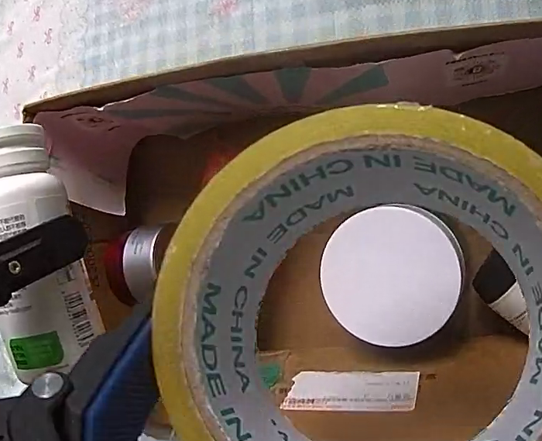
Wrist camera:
Measured from the camera, the spot at [329, 349] sits behind the spot at [529, 396] by 18.2cm.
